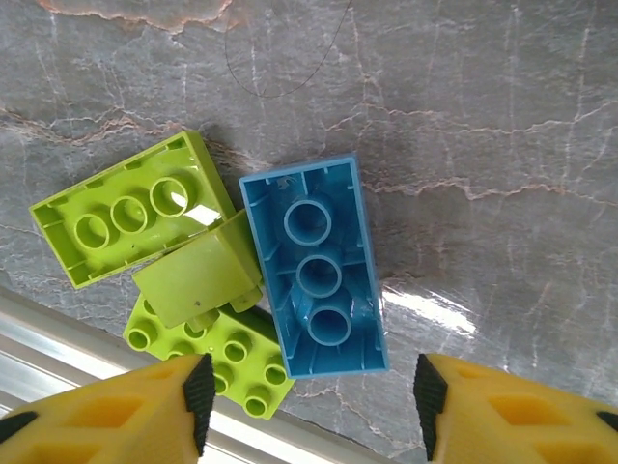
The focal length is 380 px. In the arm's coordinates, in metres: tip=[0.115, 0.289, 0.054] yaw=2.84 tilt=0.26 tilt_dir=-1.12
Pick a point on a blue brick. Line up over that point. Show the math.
Blue brick: at (305, 208)
Spot straight below the gripper: (326, 330)
Offset right in the picture ~ -0.007 m
Offset up in the picture ~ 0.036 m
Picture right, in the arm's axes = (cos(yaw), sin(yaw)) = (cos(2.84), sin(2.84)) = (-0.955, 0.297)
Picture up, in the arm's axes = (-sin(yaw), cos(yaw)) = (-0.297, -0.955)
Move = offset right * picture right + offset up * picture up = -0.007 * (-0.955, 0.297) + 0.036 * (-0.297, -0.955) = (-0.004, -0.036) m
Target = tip + move = (0.115, 0.289) + (-0.004, -0.036) = (0.111, 0.253) m
Distance to move = sqrt((-0.004)**2 + (-0.036)**2) = 0.036 m
Lined up to begin with (within 0.02 m)? 0.036 >= 0.02, so no
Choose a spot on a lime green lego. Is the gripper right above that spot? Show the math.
Lime green lego: at (145, 207)
Spot straight below the gripper: (326, 330)
Offset right in the picture ~ -0.059 m
Offset up in the picture ~ 0.033 m
Picture right, in the arm's axes = (cos(yaw), sin(yaw)) = (cos(2.84), sin(2.84)) = (-0.955, 0.297)
Picture up, in the arm's axes = (-sin(yaw), cos(yaw)) = (-0.297, -0.955)
Move = offset right * picture right + offset up * picture up = -0.059 * (-0.955, 0.297) + 0.033 * (-0.297, -0.955) = (0.047, -0.049) m
Target = tip + move = (0.115, 0.289) + (0.047, -0.049) = (0.162, 0.240) m
Distance to move = sqrt(0.047**2 + (-0.049)**2) = 0.068 m
Lined up (within 0.02 m)? 0.068 >= 0.02, so no
